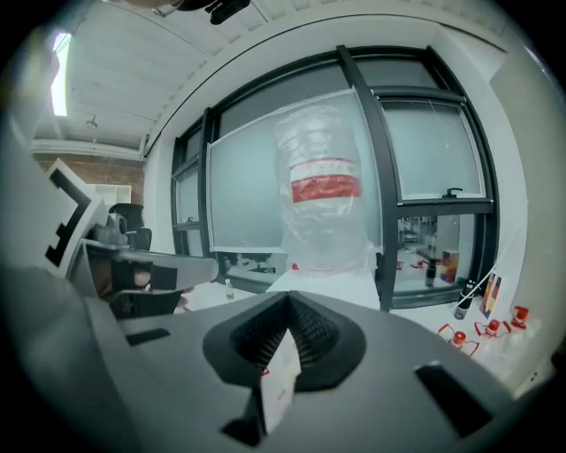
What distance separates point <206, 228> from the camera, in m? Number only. 1.351
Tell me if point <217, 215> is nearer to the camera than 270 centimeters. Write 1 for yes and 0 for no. 1
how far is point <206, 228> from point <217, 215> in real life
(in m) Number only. 0.214
